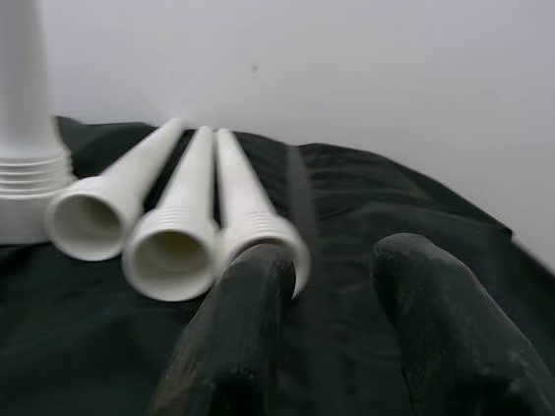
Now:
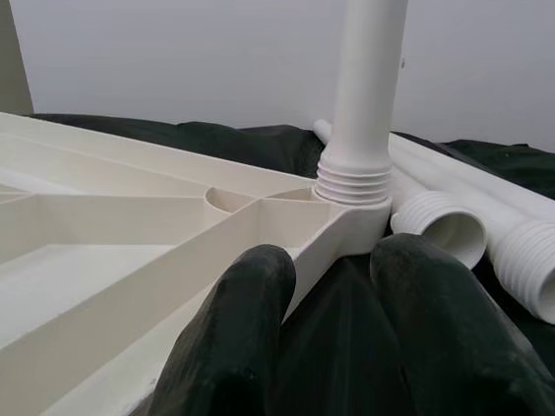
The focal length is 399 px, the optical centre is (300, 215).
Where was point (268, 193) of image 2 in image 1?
out of view
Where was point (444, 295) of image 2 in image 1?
on the gripper
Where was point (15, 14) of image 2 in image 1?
out of view
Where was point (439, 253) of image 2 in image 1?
on the gripper
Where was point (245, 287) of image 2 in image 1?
on the gripper
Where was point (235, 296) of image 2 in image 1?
on the gripper
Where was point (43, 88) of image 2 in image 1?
out of view
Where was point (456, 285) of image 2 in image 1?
on the gripper
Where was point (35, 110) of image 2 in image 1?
out of view
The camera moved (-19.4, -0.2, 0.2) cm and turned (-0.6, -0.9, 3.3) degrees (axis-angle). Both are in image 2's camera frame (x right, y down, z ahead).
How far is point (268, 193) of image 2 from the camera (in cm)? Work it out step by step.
Same point in image 1: out of view, so can't triangulate
Depth ≈ 29.1 cm
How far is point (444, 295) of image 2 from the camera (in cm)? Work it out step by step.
Same point in image 1: it moves with the camera, so can't triangulate
Depth ≈ 6.8 cm
